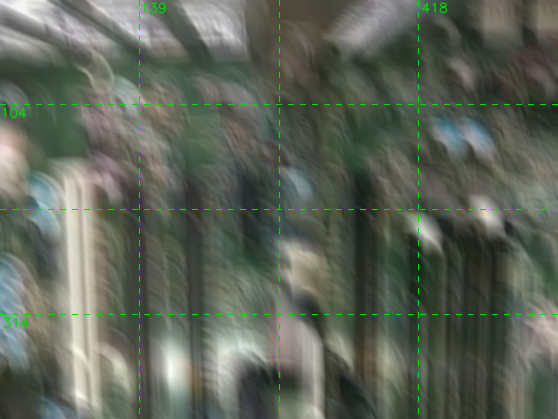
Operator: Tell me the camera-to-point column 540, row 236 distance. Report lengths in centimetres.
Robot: 22.9cm
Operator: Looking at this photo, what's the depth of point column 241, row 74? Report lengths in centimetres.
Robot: 21.9cm
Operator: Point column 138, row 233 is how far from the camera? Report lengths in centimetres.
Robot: 22.2cm
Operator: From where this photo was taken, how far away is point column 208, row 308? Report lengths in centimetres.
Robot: 22.8cm
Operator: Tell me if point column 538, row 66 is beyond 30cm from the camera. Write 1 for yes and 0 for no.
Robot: 0
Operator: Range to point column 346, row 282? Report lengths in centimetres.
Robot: 22.7cm
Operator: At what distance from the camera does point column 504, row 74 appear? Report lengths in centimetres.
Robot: 22.1cm
